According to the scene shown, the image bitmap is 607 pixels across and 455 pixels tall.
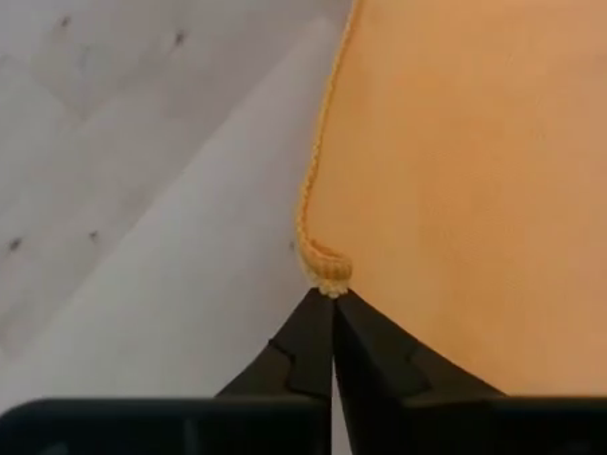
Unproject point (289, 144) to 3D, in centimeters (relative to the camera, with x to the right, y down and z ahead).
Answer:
(-0.6, -3.4, 17.8)

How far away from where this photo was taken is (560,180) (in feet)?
0.573

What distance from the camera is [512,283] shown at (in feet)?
0.562

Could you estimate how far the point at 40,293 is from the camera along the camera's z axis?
171 mm

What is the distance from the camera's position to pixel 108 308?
0.560ft

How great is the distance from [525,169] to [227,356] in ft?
0.458

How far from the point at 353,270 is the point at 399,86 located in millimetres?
77

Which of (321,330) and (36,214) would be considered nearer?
(321,330)

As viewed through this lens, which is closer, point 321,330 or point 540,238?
point 321,330

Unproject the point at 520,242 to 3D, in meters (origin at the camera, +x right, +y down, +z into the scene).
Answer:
(0.085, 0.006, 0.173)

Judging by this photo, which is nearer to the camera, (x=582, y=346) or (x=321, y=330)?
(x=321, y=330)

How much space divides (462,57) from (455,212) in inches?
2.52

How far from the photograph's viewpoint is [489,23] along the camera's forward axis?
180mm

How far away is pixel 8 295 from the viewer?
0.560 ft

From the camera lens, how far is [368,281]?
0.561 feet

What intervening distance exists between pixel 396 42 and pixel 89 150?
135 mm

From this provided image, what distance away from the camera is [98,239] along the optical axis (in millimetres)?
173

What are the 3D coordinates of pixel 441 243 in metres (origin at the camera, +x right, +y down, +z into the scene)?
(0.054, 0.006, 0.173)

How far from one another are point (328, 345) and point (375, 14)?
15.6 centimetres

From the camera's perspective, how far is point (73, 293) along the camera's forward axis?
171 mm

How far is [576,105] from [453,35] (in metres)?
0.057
